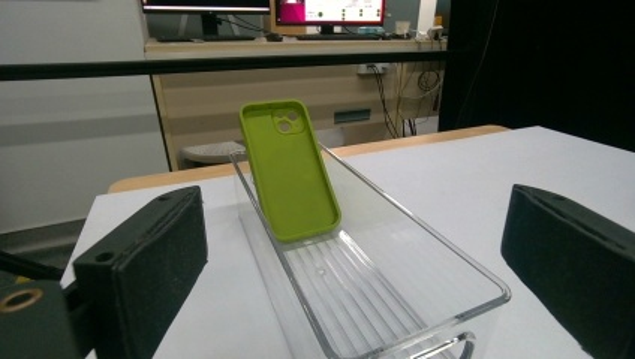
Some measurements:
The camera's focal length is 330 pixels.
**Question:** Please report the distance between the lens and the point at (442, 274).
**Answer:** ~0.201 m

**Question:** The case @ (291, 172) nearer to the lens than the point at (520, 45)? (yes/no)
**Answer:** yes

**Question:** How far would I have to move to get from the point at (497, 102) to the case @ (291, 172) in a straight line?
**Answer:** ~1.524 m

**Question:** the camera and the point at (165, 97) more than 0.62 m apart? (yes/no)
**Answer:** yes

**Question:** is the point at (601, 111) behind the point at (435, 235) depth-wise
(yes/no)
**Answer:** yes

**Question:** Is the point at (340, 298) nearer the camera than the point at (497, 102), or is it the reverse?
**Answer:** the point at (340, 298)

